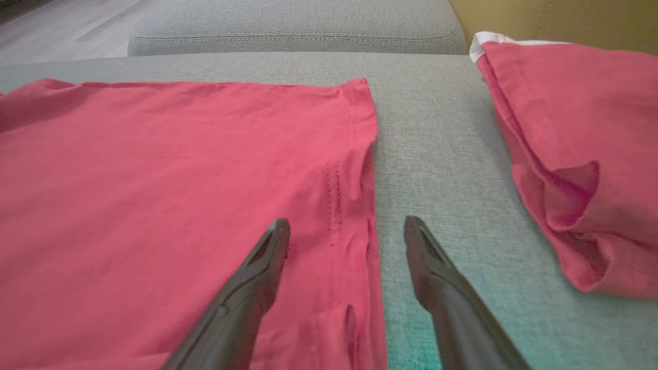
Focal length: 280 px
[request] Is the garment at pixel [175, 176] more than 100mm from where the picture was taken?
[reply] yes
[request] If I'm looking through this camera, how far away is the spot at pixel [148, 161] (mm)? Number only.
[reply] 152
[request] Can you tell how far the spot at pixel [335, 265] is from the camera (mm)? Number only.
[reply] 111
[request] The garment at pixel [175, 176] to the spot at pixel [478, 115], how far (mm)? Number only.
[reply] 184
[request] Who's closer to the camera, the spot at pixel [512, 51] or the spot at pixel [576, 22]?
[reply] spot at pixel [512, 51]
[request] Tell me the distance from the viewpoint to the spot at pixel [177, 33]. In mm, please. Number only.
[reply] 437
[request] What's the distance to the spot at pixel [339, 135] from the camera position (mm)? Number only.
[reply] 159
